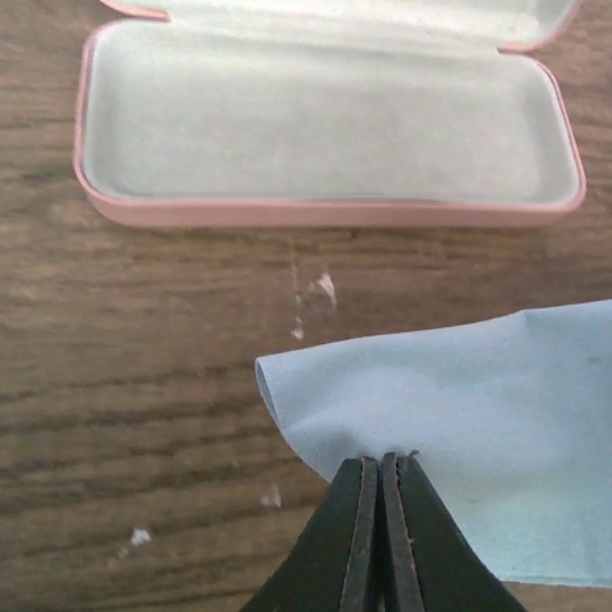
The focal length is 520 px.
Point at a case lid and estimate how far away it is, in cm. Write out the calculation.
Pixel: (499, 12)
Edges: (166, 14), (571, 14)
Apparent size = 571 - 166 = 405 px
True size: about 14.1 cm
Depth = focal length * true size / apparent size = 520 * 14.1 / 405 = 18.1 cm
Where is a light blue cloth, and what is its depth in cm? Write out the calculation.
Pixel: (592, 457)
Edges: (524, 312), (532, 582)
Apparent size = sqrt((532 - 524)^2 + (582 - 312)^2) = 270 px
True size: about 6.2 cm
Depth = focal length * true size / apparent size = 520 * 6.2 / 270 = 11.9 cm
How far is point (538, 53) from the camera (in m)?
0.224
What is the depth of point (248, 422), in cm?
14.5
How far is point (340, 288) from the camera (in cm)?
16.6
